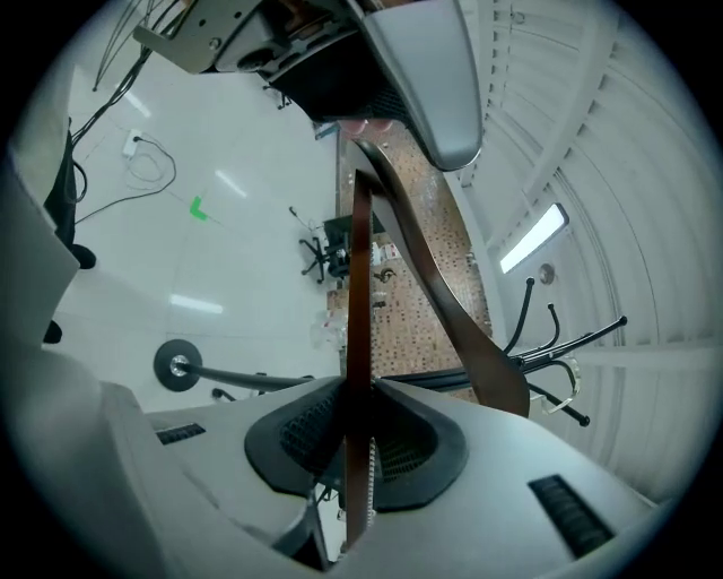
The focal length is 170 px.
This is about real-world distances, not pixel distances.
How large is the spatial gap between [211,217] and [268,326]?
5.302 ft

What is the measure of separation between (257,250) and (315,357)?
250.0 cm

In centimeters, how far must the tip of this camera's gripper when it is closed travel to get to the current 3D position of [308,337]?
350.4

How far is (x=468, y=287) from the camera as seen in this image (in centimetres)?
403.8

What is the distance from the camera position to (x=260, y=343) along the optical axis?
214.0 centimetres

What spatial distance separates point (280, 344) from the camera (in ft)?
8.339

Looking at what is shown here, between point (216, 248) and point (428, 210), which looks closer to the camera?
point (216, 248)

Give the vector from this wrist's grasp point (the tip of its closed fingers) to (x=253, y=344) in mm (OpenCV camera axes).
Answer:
(-1356, 719, 1922)

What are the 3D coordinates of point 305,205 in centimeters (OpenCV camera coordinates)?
(-108.6, -177.8, 343.9)

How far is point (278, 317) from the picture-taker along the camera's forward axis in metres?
2.538

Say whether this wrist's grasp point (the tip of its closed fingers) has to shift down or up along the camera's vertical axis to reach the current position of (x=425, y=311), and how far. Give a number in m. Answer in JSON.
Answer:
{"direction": "down", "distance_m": 0.584}

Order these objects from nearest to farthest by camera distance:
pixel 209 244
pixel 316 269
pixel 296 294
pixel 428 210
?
pixel 209 244
pixel 296 294
pixel 316 269
pixel 428 210

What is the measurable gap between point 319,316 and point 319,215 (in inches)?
96.72

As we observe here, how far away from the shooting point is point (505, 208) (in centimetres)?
317.8

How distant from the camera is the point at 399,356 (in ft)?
13.435

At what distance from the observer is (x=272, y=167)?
2431 millimetres

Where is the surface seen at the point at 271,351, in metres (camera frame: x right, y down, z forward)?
(-1.264, 0.974, 2.341)

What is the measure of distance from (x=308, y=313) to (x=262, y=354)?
136.6cm

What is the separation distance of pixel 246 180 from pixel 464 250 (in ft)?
17.087

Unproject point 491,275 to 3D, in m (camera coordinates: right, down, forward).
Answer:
(3.710, -0.310, 3.907)

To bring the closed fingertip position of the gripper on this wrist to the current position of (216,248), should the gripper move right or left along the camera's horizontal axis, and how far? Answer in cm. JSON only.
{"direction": "left", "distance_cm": 155.4}

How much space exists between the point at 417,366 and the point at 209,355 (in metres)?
4.183

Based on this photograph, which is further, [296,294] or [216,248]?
[296,294]

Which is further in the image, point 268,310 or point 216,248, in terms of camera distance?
point 268,310

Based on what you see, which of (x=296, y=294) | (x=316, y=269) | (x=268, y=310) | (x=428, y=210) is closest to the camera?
(x=268, y=310)

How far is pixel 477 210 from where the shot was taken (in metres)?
4.423

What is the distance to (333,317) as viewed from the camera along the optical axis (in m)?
3.619
